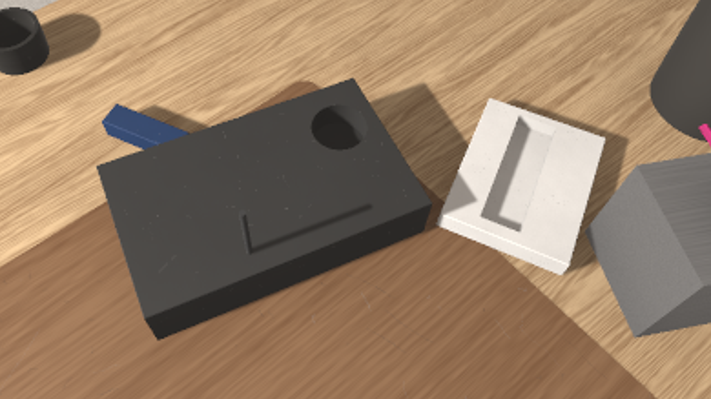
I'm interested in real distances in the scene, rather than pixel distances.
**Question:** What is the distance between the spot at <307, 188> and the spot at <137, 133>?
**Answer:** 143 millimeters

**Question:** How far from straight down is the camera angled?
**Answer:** 31 degrees

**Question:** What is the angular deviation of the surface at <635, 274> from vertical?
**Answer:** 0 degrees

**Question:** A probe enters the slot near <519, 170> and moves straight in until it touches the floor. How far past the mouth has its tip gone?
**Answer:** 11 millimeters

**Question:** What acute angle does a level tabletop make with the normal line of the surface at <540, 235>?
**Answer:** 90 degrees

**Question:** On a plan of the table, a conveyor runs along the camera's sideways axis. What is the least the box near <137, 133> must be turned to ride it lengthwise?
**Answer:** 23 degrees

